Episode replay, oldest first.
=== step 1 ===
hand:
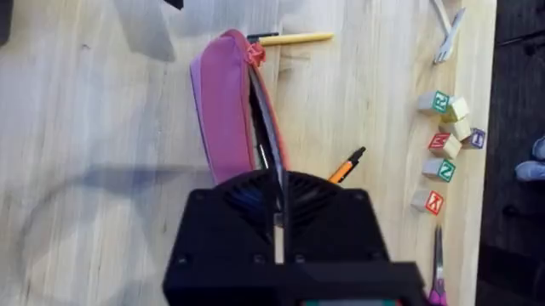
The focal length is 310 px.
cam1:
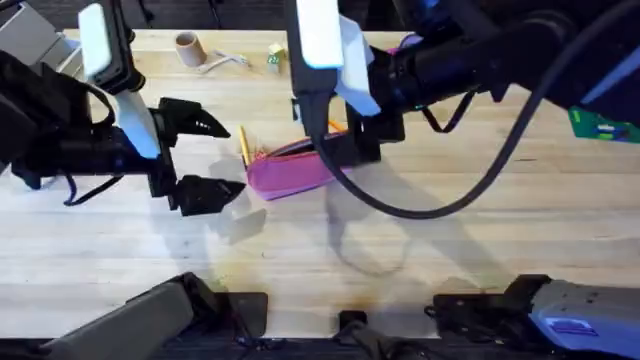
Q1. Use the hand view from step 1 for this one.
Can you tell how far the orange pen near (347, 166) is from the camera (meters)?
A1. About 0.439 m

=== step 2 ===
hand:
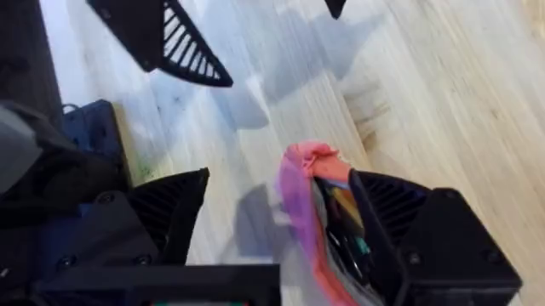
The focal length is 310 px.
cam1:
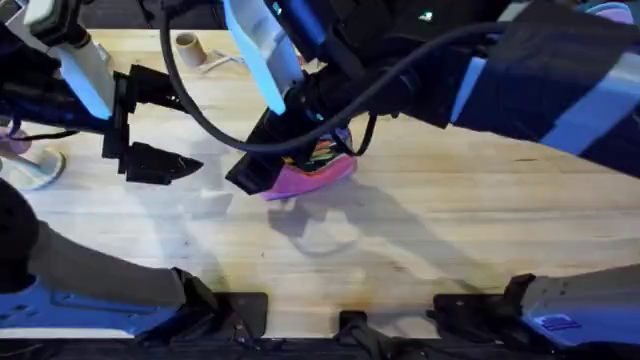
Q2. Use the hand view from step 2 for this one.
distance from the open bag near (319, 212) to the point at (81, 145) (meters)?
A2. About 0.330 m

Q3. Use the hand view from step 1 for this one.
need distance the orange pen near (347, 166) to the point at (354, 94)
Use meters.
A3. About 0.106 m

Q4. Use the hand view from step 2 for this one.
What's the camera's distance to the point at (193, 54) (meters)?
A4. About 0.233 m

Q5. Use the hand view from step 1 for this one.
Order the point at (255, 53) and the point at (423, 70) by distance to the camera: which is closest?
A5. The point at (255, 53)

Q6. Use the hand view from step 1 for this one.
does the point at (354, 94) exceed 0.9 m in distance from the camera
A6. No

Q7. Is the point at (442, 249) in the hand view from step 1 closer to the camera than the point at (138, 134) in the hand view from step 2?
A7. No

